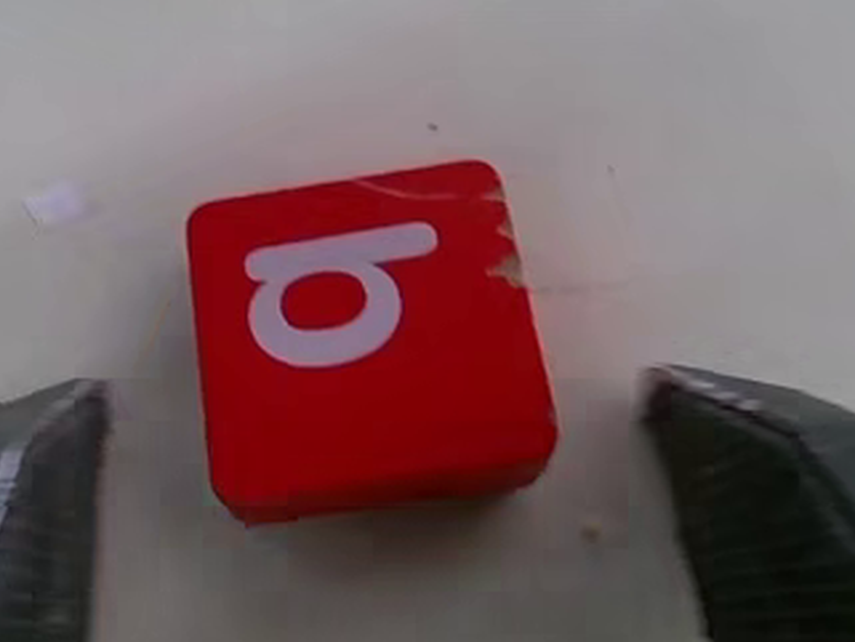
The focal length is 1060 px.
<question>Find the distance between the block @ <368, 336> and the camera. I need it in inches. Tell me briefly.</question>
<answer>Measured from the camera, the block @ <368, 336> is 3.9 in away.</answer>
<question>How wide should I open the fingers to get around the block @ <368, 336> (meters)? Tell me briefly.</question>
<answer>From the image, the width of the block @ <368, 336> is estimated at 0.031 m.</answer>
